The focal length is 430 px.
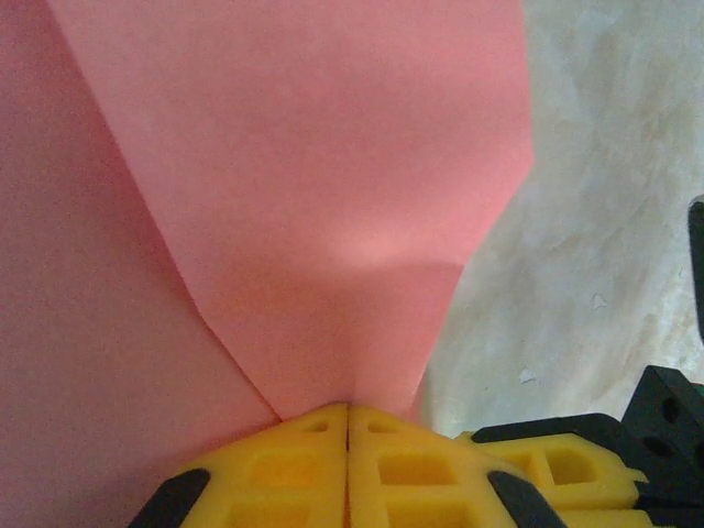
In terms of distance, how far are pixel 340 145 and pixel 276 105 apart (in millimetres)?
14

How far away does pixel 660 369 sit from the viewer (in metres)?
0.13

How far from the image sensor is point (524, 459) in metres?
0.11

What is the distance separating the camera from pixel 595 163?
0.14m

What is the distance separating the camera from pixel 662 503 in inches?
3.67

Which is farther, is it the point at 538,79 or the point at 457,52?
the point at 538,79

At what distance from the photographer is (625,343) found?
21.3 centimetres

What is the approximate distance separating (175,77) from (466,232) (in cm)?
7.2

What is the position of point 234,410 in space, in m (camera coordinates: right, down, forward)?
(-0.019, 0.025, 0.076)

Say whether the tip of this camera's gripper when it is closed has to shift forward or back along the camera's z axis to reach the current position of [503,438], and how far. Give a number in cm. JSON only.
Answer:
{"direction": "forward", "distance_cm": 2.2}

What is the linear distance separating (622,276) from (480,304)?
105 mm

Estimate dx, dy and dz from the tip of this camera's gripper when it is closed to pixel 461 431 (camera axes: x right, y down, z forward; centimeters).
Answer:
(3.5, 1.6, 3.8)

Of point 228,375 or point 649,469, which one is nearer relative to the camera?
point 228,375

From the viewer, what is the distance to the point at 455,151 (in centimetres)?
9.3

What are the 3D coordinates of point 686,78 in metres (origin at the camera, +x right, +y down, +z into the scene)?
(0.136, -0.075, 0.171)

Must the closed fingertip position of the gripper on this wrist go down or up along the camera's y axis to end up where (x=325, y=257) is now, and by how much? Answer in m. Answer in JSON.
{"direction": "up", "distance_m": 0.036}

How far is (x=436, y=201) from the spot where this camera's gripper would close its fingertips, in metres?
0.05

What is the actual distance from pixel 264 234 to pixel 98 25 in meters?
0.04

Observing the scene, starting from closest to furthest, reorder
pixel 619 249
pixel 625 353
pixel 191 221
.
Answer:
pixel 191 221 < pixel 619 249 < pixel 625 353

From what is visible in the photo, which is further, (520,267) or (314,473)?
(520,267)

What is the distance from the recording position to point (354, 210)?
8.1 centimetres

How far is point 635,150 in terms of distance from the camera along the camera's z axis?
0.16m

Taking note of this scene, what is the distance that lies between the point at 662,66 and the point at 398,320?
14.4cm

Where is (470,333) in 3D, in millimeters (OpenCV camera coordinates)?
(34, 18, 119)

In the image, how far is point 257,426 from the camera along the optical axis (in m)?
0.08

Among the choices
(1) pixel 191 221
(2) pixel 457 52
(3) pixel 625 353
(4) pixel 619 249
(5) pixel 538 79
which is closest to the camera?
(1) pixel 191 221

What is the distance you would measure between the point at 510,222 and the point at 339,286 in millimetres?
59
